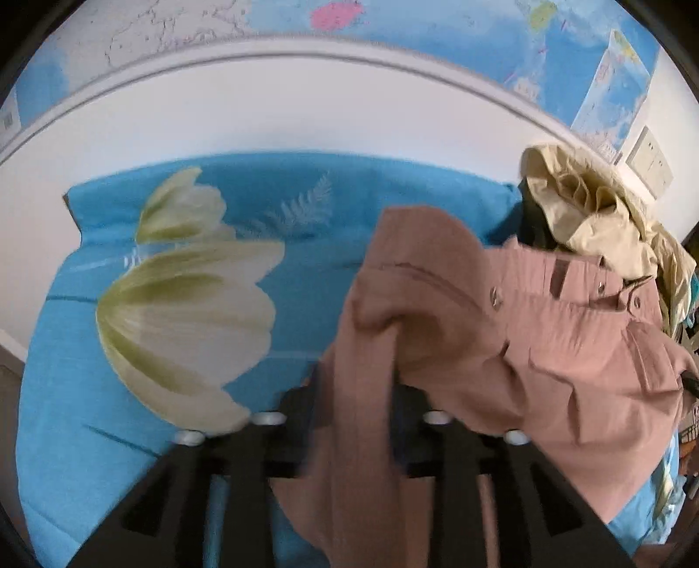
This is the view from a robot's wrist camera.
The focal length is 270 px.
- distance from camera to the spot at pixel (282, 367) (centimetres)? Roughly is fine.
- 16 centimetres
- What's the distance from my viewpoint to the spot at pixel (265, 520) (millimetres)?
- 42 millimetres
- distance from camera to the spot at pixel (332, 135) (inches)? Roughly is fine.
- 8 inches
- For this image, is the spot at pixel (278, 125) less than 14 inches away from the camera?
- Yes
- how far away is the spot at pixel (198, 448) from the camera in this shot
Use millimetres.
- 62 millimetres
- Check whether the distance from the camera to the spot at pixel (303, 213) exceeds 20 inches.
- No
